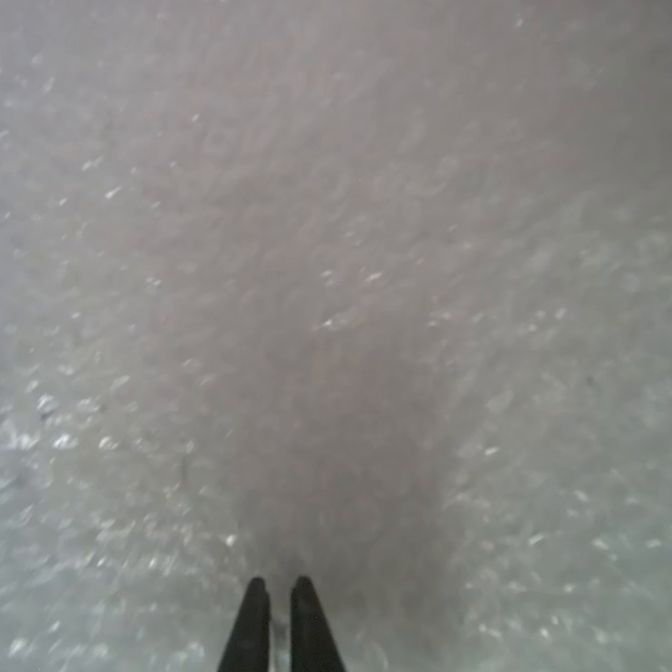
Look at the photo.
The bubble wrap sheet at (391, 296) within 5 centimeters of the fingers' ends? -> No.
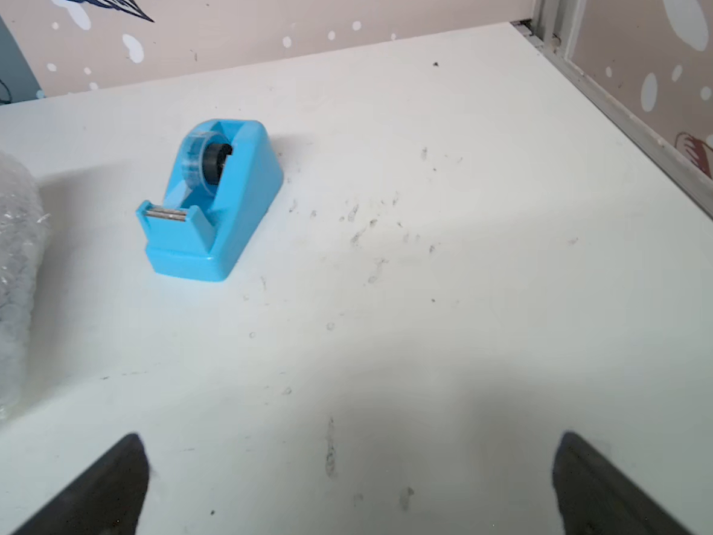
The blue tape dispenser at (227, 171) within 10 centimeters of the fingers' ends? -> No.
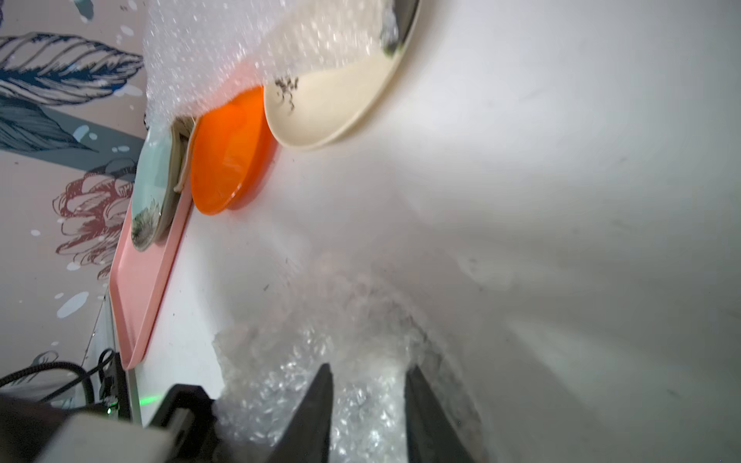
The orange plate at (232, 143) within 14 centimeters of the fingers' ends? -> No.
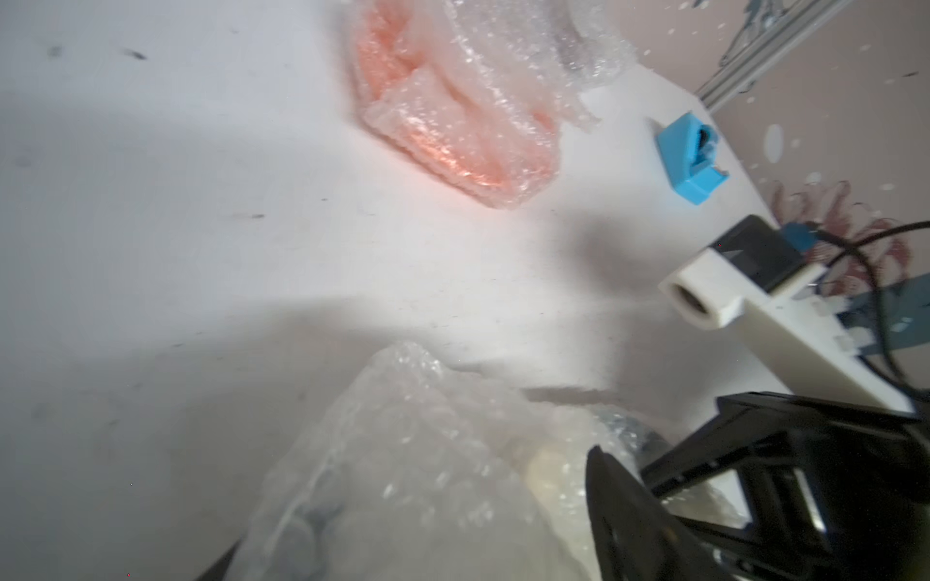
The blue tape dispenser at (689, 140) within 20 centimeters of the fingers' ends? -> No.
